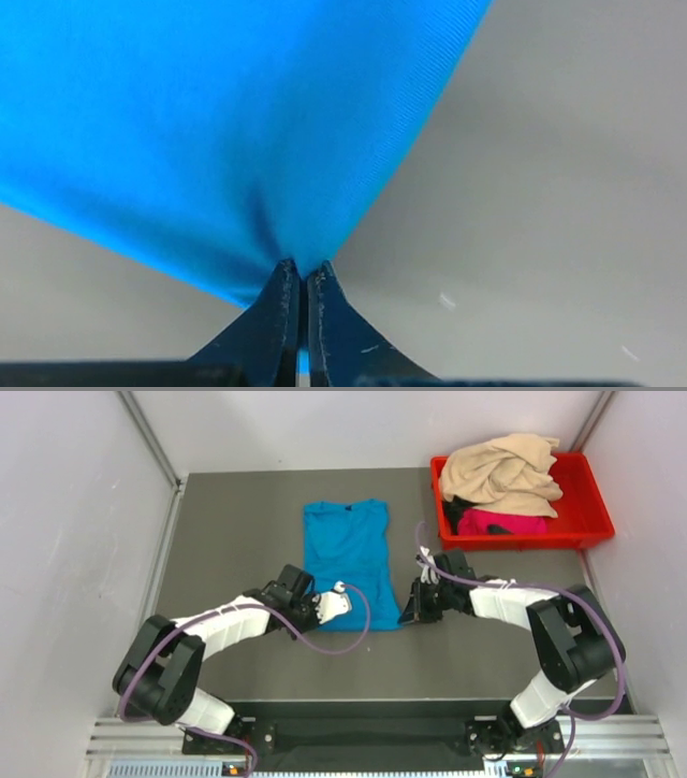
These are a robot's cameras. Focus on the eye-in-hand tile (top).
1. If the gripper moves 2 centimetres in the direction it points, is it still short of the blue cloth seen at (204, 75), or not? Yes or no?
Yes
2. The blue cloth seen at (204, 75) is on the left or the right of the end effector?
left
